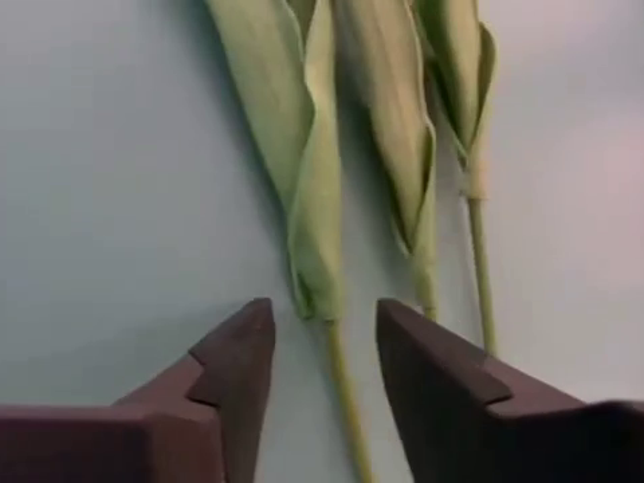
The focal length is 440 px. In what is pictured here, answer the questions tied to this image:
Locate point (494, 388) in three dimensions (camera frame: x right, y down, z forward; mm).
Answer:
(25, 21, 64)

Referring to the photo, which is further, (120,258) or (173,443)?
(120,258)

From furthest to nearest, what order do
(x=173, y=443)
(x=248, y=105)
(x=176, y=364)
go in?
1. (x=248, y=105)
2. (x=176, y=364)
3. (x=173, y=443)

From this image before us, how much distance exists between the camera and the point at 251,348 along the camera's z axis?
76 millimetres

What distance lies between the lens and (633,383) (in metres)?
0.218

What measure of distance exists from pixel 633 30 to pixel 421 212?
178mm

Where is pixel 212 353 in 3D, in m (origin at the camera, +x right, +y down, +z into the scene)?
(-0.019, 0.019, 0.072)

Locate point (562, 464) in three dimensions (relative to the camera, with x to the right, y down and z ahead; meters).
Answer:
(0.025, 0.023, 0.047)

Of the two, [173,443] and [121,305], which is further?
[121,305]

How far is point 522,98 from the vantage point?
0.164 metres

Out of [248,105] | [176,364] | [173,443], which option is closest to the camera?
[173,443]

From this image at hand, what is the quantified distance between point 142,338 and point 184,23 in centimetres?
6.8

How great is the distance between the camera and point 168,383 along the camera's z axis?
62 mm

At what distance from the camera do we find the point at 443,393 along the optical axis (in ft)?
0.236

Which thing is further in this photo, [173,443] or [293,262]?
[293,262]

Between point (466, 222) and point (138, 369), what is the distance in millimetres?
107

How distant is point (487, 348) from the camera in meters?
0.148

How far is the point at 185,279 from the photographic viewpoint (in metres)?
0.093

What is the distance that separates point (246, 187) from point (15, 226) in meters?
0.046

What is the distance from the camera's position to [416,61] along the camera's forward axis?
0.367 feet

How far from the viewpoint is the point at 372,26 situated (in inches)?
4.12

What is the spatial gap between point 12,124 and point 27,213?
0.054 ft

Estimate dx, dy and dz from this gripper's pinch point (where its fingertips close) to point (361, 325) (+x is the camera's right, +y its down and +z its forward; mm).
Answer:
(9, 3, 8)

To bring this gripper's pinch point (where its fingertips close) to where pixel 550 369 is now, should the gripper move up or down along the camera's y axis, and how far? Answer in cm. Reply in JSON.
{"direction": "down", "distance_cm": 3.1}

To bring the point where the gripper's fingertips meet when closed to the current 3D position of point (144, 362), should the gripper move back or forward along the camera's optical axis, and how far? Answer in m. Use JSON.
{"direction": "back", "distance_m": 0.022}

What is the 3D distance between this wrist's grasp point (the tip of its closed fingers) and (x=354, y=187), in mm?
35
